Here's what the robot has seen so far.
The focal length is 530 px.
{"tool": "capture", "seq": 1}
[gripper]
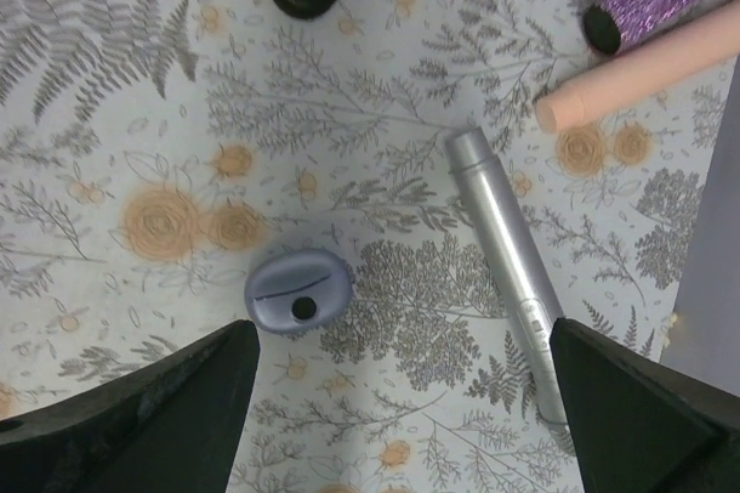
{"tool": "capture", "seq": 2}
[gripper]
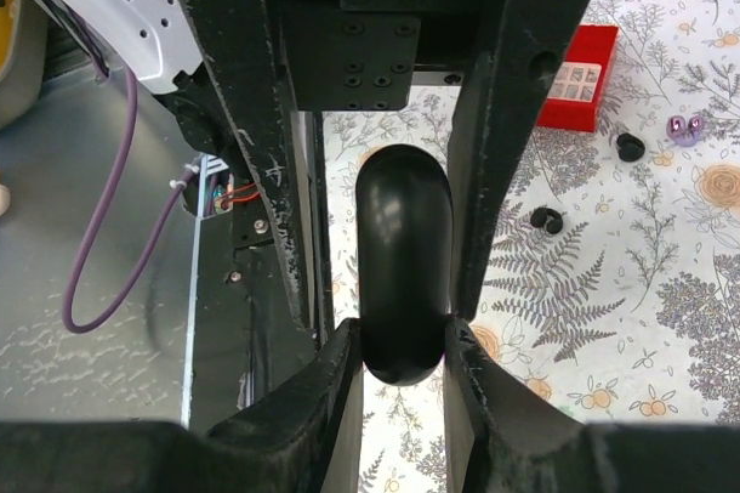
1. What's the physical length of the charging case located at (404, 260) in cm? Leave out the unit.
6.2
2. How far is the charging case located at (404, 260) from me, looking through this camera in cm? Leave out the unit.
12.6
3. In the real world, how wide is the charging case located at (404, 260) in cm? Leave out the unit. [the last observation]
2.3
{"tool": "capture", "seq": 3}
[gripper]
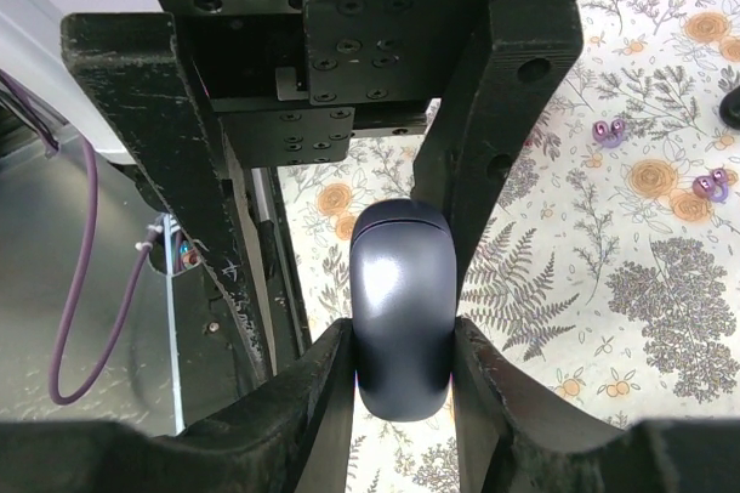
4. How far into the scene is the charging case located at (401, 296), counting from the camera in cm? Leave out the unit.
12.3
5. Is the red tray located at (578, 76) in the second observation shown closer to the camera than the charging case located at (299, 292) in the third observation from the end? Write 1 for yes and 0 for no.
0
